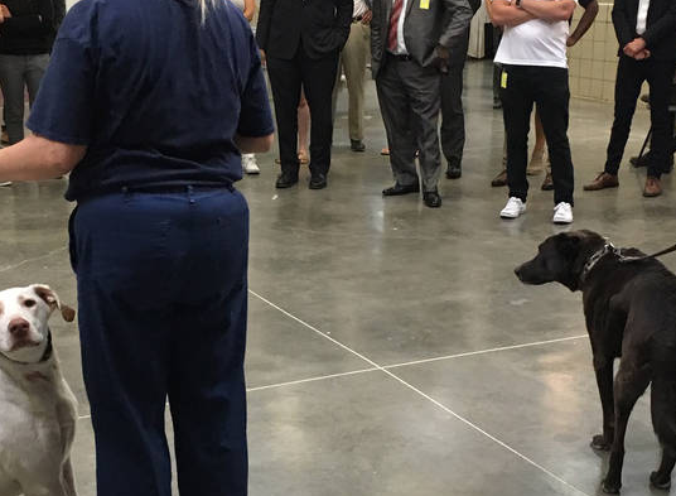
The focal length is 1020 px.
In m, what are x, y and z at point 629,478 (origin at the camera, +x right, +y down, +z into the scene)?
(0.82, 0.64, 2.84)

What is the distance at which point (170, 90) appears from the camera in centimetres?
191

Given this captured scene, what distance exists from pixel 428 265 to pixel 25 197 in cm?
274

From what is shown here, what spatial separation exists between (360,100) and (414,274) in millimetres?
3479

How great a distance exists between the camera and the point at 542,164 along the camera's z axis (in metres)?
7.13

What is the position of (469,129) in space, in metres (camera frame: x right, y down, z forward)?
(1.14, -1.03, 8.84)

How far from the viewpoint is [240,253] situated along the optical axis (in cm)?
206

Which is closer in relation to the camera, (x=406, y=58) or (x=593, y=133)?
(x=406, y=58)

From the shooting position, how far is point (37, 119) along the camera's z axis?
6.21ft

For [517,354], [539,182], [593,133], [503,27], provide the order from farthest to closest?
[593,133], [539,182], [503,27], [517,354]

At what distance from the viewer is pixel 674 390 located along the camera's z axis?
2590mm

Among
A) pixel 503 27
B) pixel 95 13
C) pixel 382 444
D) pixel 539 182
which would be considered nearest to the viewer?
pixel 95 13

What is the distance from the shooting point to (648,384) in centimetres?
271

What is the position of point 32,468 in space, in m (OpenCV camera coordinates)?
(-0.62, 0.45, 2.10)

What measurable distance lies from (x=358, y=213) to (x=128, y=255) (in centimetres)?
404

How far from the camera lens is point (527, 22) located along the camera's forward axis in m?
5.48

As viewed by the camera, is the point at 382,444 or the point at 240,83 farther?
the point at 382,444

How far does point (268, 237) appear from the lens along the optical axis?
5423 mm

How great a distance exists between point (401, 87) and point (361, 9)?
1.20m

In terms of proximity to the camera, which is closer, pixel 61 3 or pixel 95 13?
pixel 95 13

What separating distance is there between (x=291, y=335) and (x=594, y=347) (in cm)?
143

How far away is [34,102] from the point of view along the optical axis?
1.92m

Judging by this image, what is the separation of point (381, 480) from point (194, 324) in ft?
3.29
